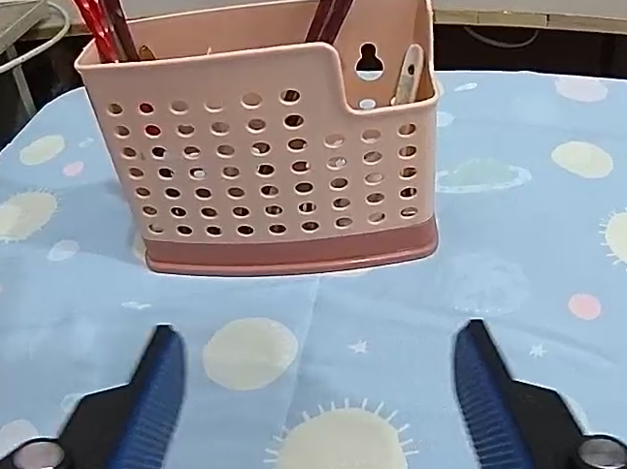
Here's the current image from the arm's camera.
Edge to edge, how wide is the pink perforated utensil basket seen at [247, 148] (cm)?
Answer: roughly 17.9 centimeters
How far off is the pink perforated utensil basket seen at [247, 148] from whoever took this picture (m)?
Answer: Roughly 0.311 meters.
